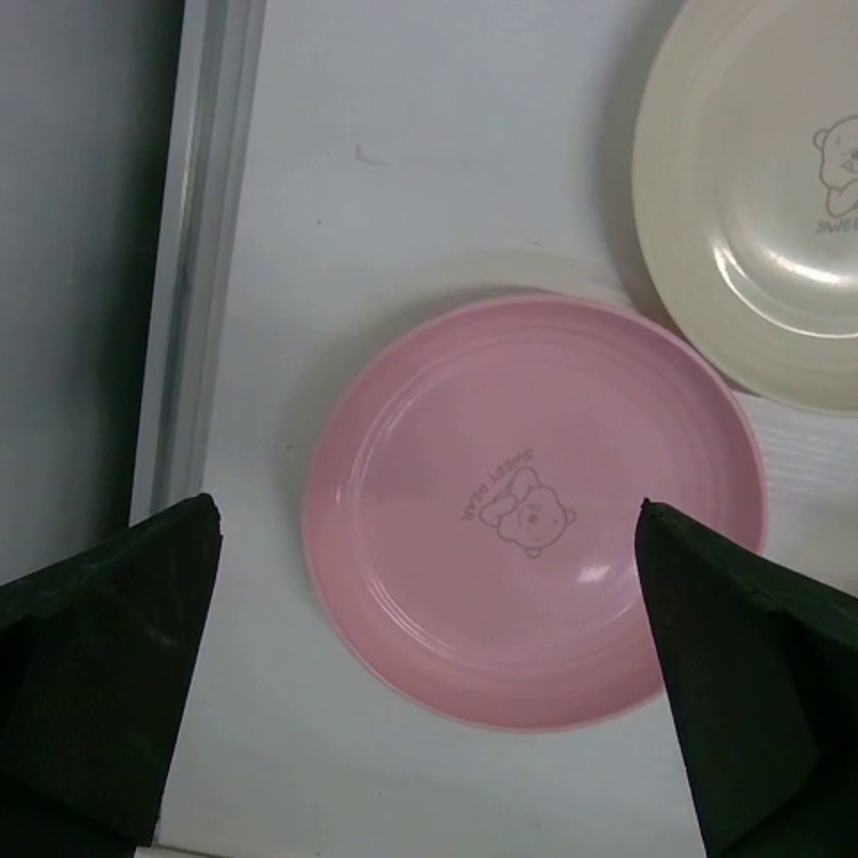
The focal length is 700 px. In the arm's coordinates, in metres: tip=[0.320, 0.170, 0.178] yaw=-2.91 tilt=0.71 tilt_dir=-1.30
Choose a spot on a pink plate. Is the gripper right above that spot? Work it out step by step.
Pink plate: at (488, 460)
Going straight down, the gripper lands at: (458, 412)
Offset right in the picture ≈ 0.013 m
Offset up in the picture ≈ -0.023 m
Picture right, in the arm's axes = (cos(yaw), sin(yaw)) = (cos(-2.91), sin(-2.91)) = (-0.973, -0.230)
Picture up, in the arm's axes = (-sin(yaw), cos(yaw)) = (0.230, -0.973)
Move = offset right * picture right + offset up * picture up = 0.013 * (-0.973, -0.230) + (-0.023) * (0.230, -0.973) = (-0.018, 0.019) m
Target = tip + move = (0.320, 0.170) + (-0.018, 0.019) = (0.302, 0.189) m
Length of the move = sqrt((-0.018)^2 + 0.019^2) = 0.026 m
Lined up (within 0.02 m)? 0.026 >= 0.02, so no
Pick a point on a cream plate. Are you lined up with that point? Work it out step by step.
Cream plate: at (832, 147)
Going straight down, the gripper lands at: (458, 412)
Offset right in the picture ≈ 0.153 m
Offset up in the picture ≈ 0.109 m
Picture right, in the arm's axes = (cos(yaw), sin(yaw)) = (cos(-2.91), sin(-2.91)) = (-0.973, -0.230)
Picture up, in the arm's axes = (-sin(yaw), cos(yaw)) = (0.230, -0.973)
Move = offset right * picture right + offset up * picture up = 0.153 * (-0.973, -0.230) + 0.109 * (0.230, -0.973) = (-0.124, -0.141) m
Target = tip + move = (0.320, 0.170) + (-0.124, -0.141) = (0.196, 0.029) m
Length of the move = sqrt((-0.124)^2 + (-0.141)^2) = 0.188 m
Lined up (within 0.02 m)? 0.188 >= 0.02, so no
